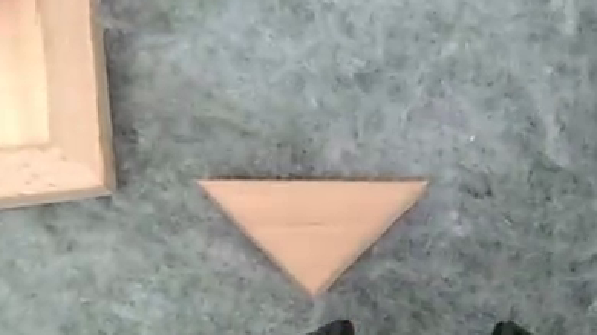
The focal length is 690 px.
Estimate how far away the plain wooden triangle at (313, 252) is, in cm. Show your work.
Physical size ~ 2.5 cm
Edge pixels: (313, 179), (313, 294)
Size in the image = 294 - 179 = 115 px
Distance from the camera = focal length * physical size / size in the image = 690 * 2.5 / 115 = 15.0 cm
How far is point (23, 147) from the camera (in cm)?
14.2
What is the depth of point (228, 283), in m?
0.150
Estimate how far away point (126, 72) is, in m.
0.154
